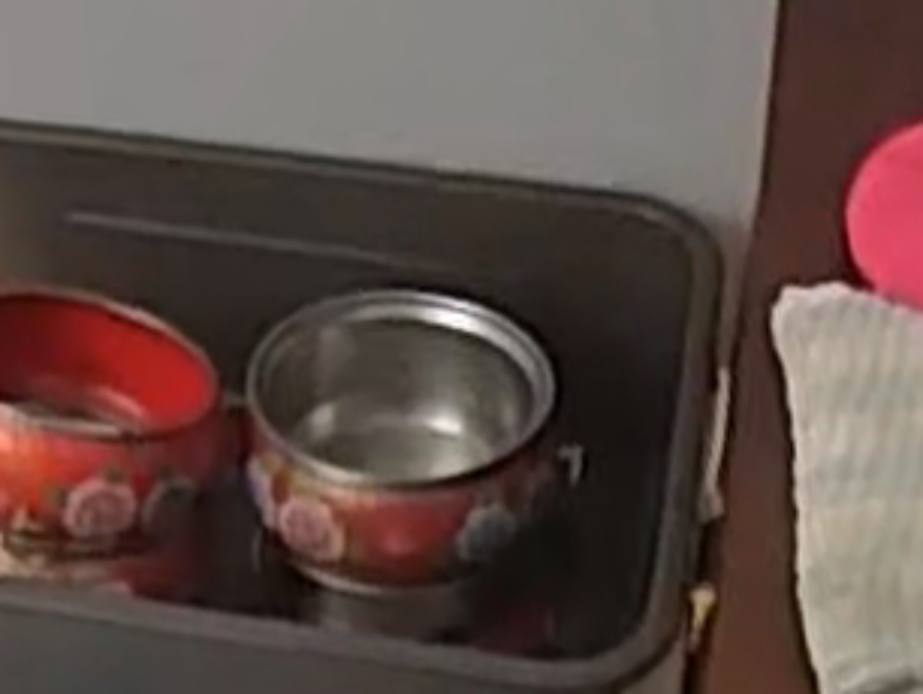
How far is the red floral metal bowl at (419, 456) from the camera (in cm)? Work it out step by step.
Opposite edges: (246, 452), (558, 452)
True size ≈ 17.6 cm
Size in the image = 558 − 246 = 312 px
Focal length ≈ 2350 px
Distance = focal length × true size ÷ size in the image = 2350 × 17.6 ÷ 312 = 132.6 cm
